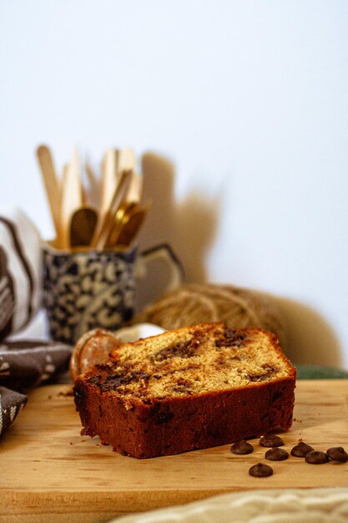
Input: What is the true length of the patterned blue and white mug located at (97, 286), not its size in pixels? Measure in cm. Digits only.
Output: 10.4
Input: Determine the length of the loaf cake slice located at (188, 391). Measure in cm. Digits only.
Output: 11.9
Input: What is the longest dimension of the ball of twine located at (214, 308)? Measure in cm. Digits only.
Output: 10.0
Input: Say which is more distant from the camera: the loaf cake slice located at (188, 391) or the patterned blue and white mug located at (97, 286).
Output: patterned blue and white mug
